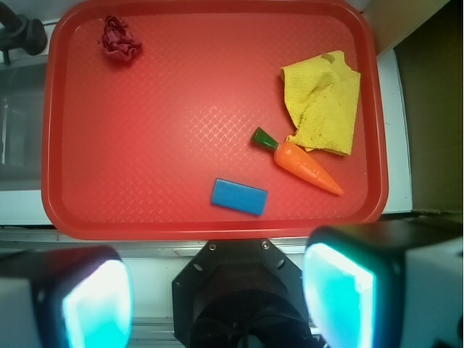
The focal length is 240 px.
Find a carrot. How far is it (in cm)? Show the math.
Position in the image: (304, 165)
Endpoints: (253, 134), (341, 189)
Apparent span = sqrt((341 - 253)^2 + (189 - 134)^2) = 104 px
Actual span ≈ 12.3 cm
Depth = focal length * actual span / apparent span = 240 * 12.3 / 104 = 28.4 cm
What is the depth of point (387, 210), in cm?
28.8
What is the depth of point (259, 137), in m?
0.266
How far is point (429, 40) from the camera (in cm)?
24.7
